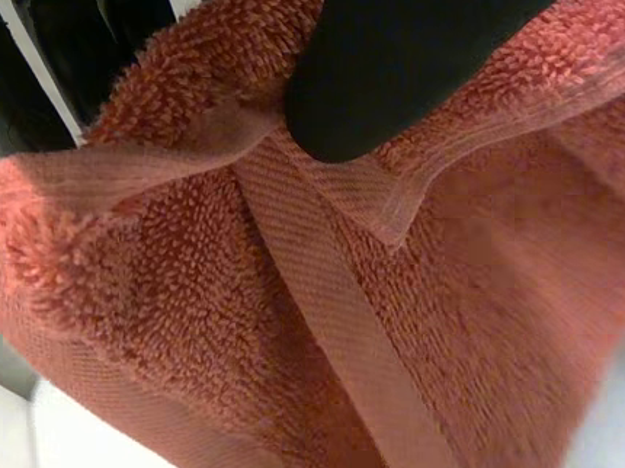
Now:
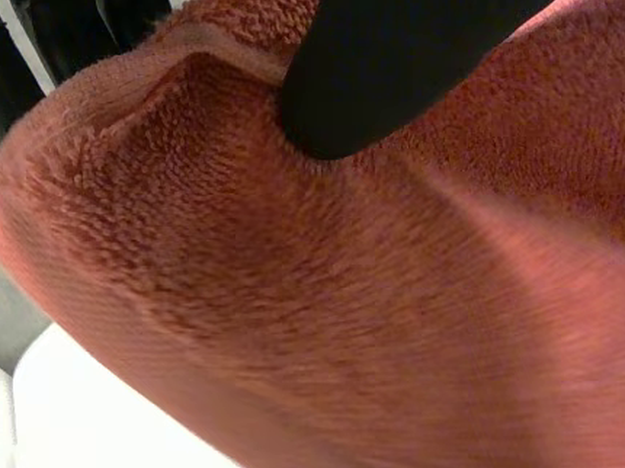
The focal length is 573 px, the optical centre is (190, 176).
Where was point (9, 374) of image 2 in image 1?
[26, 399]
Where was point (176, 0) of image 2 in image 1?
out of view
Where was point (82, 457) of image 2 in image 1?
out of view
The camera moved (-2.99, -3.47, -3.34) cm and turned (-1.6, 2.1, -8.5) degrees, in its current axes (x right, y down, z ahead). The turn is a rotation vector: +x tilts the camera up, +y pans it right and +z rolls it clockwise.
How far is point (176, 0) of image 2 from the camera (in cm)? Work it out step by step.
Same point in image 1: out of view, so can't triangulate
Depth ≈ 73.3 cm
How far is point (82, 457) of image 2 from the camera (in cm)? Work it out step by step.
Same point in image 1: out of view, so can't triangulate
Depth ≈ 51.7 cm
